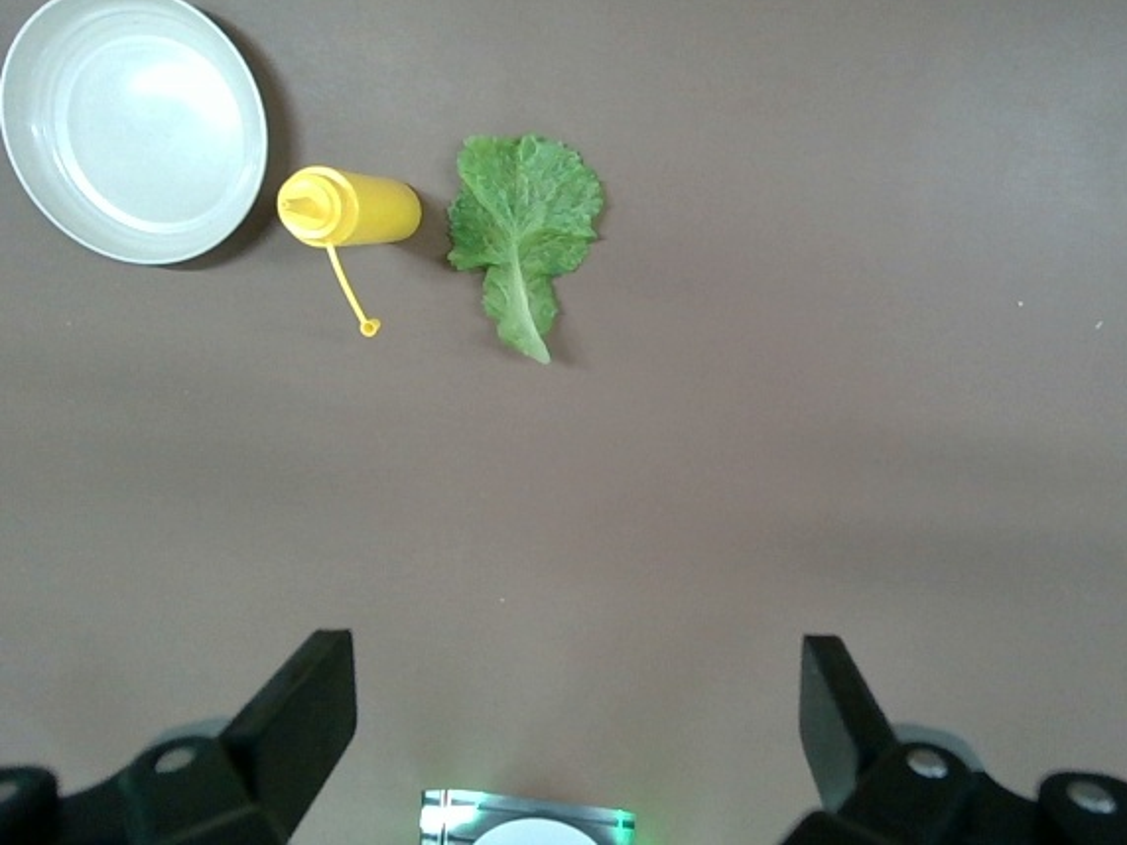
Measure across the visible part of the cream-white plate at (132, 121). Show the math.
True size ≈ 19.6 cm
Edges: (44, 211), (221, 34)
Size in the image = √((221 - 44)² + (211 - 34)²) = 250 px
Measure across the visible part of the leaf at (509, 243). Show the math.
True size ≈ 13.7 cm
Edges: (484, 309), (549, 139)
Size in the image = √((549 - 484)² + (309 - 139)²) = 182 px
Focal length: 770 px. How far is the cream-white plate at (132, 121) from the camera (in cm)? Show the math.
Depth = focal length × true size / size in the image = 770 × 19.6 / 250 = 60.4 cm
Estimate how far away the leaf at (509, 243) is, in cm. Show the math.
Depth = focal length × true size / size in the image = 770 × 13.7 / 182 = 58.0 cm
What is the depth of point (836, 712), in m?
0.120
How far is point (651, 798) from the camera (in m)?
0.696
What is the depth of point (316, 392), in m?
0.625
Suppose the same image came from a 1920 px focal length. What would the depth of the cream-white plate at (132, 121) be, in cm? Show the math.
Depth = focal length × true size / size in the image = 1920 × 19.6 / 250 = 150.5 cm
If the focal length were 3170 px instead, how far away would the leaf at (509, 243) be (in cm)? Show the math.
Depth = focal length × true size / size in the image = 3170 × 13.7 / 182 = 238.6 cm
